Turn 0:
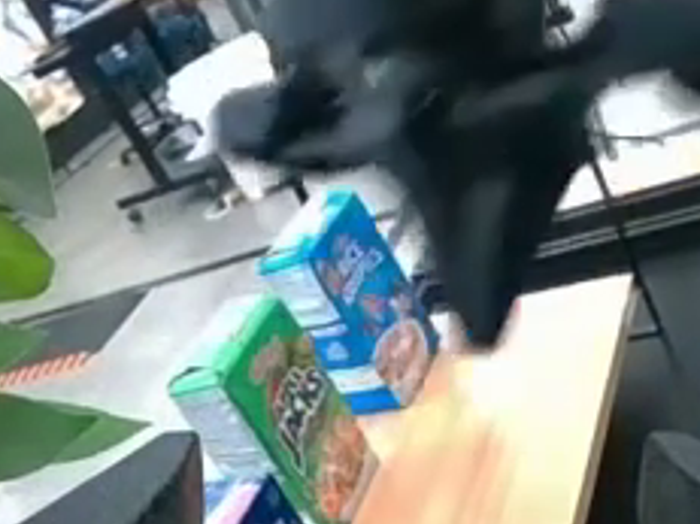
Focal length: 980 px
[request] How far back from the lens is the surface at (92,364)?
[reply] 361 cm
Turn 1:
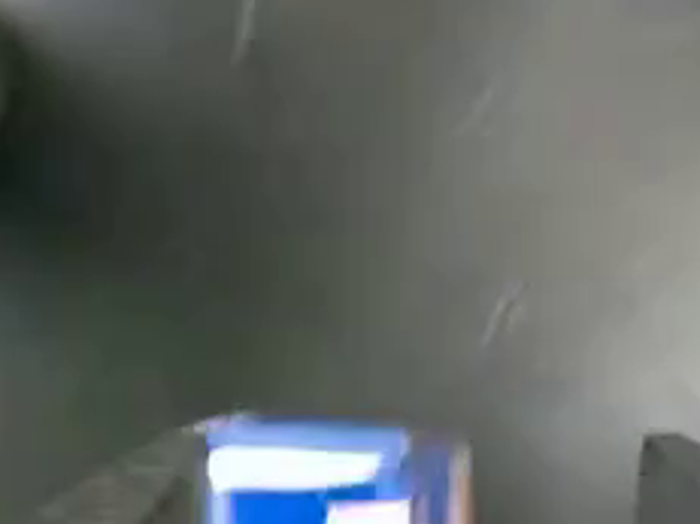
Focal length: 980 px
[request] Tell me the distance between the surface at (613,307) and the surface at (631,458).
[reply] 4 cm
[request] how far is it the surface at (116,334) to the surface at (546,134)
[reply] 14 cm
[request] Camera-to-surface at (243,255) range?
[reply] 29 cm
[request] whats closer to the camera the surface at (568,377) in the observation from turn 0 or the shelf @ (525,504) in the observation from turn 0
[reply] the shelf @ (525,504) in the observation from turn 0
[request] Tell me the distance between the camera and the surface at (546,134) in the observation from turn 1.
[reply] 29 cm
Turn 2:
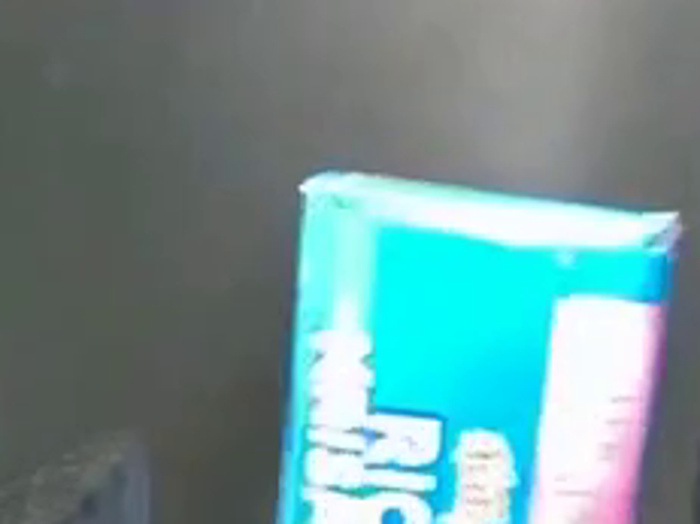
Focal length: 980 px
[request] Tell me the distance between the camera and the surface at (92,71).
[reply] 24 cm
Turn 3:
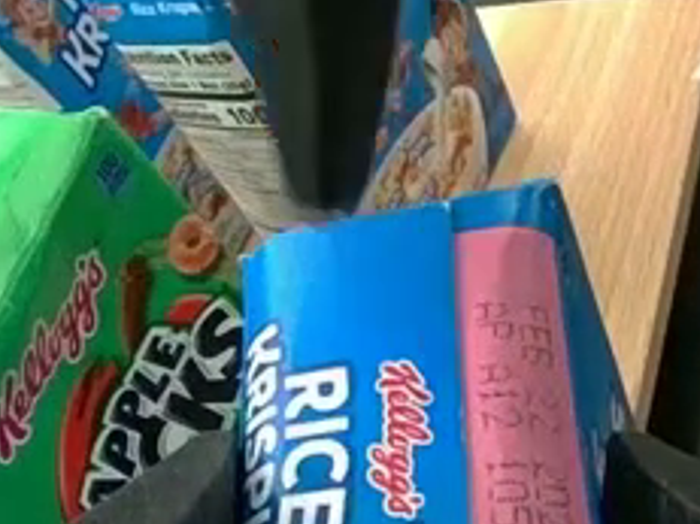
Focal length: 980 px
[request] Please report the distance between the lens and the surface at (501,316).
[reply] 10 cm
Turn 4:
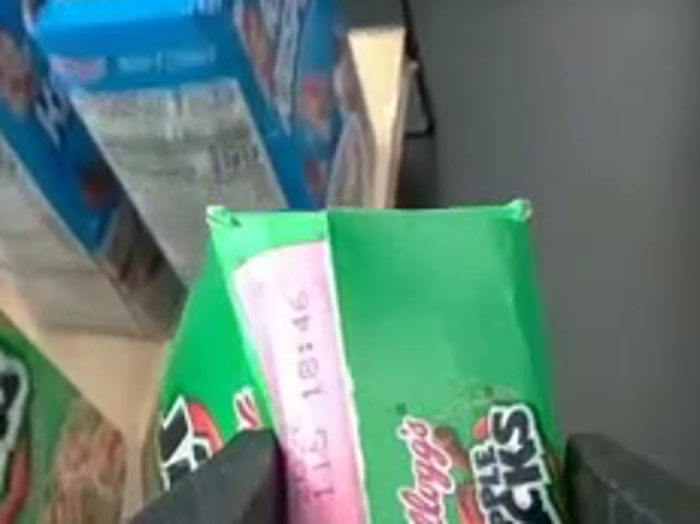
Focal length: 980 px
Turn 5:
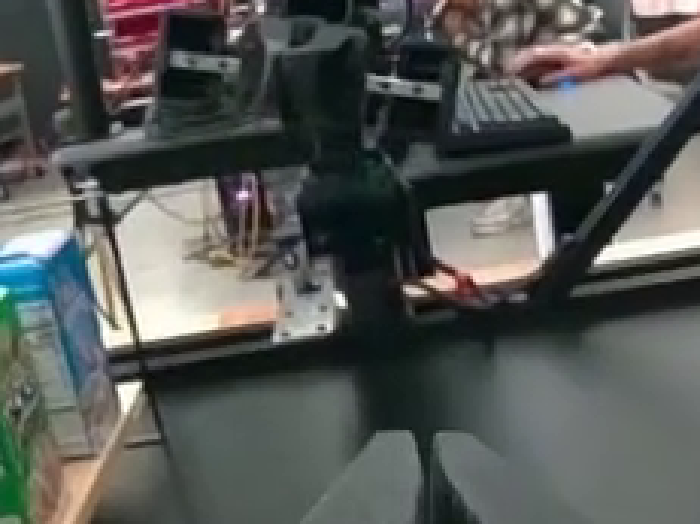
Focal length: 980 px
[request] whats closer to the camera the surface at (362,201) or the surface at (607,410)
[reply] the surface at (607,410)
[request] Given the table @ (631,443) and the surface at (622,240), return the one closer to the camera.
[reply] the table @ (631,443)
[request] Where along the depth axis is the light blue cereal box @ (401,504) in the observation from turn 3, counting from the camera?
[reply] 9 cm
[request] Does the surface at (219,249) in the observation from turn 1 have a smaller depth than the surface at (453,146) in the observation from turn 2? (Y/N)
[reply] N
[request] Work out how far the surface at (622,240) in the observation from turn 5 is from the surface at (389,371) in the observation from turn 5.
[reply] 28 cm
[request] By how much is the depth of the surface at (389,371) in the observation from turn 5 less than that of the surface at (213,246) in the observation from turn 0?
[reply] 339 cm
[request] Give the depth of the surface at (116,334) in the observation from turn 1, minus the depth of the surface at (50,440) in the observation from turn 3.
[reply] 14 cm
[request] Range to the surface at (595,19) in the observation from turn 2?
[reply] 23 cm
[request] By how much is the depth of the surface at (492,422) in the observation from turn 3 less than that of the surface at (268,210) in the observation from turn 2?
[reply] 15 cm
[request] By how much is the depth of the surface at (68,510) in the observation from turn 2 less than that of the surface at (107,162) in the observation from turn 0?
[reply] 544 cm
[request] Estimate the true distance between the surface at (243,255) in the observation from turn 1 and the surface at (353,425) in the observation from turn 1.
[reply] 6 cm
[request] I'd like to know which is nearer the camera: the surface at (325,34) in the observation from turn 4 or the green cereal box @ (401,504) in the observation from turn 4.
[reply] the green cereal box @ (401,504) in the observation from turn 4
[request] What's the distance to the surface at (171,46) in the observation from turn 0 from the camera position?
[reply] 480 cm
